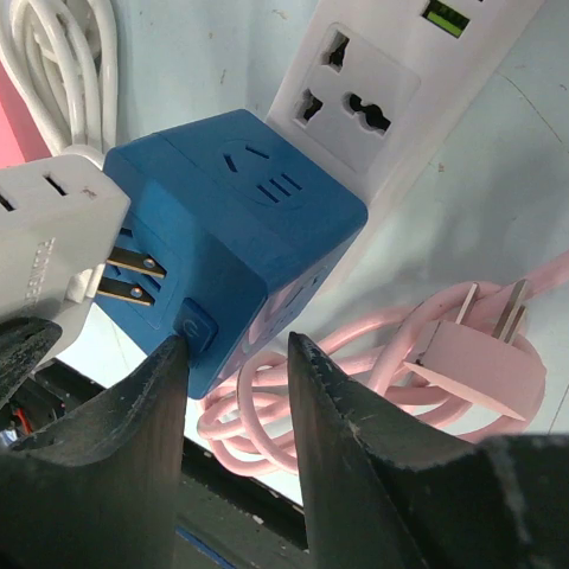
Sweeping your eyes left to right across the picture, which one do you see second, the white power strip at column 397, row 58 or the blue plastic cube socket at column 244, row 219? The white power strip
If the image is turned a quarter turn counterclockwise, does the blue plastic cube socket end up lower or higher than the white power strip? Lower
